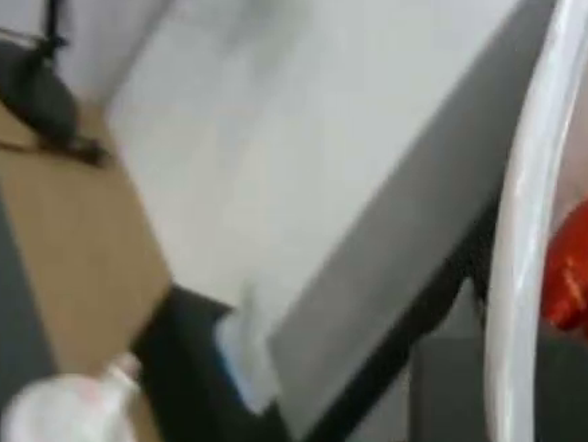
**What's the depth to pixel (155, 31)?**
128.3 cm.

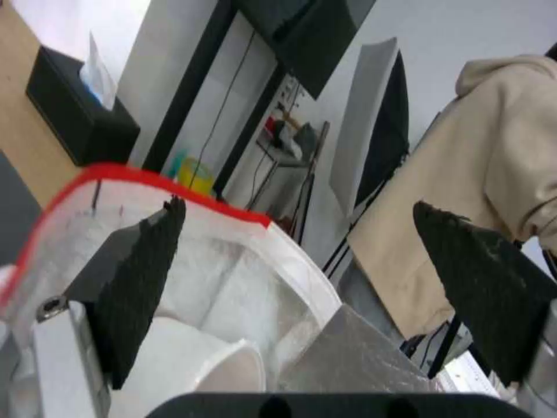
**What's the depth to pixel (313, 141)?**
237.0 cm.

